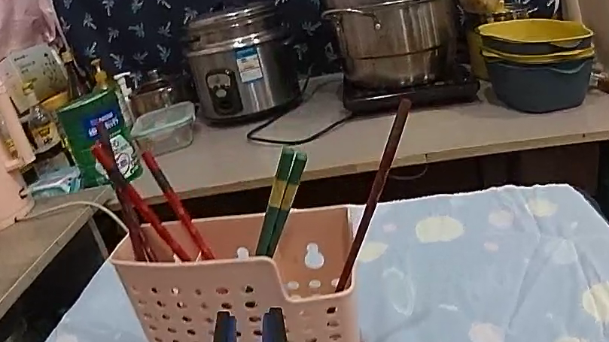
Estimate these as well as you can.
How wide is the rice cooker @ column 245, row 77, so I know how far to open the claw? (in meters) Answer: 0.231m
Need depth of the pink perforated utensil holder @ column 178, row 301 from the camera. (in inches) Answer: 13.9in
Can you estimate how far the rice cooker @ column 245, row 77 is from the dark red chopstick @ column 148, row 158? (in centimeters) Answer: 66.2cm
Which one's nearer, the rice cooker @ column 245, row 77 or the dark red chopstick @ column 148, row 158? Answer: the dark red chopstick
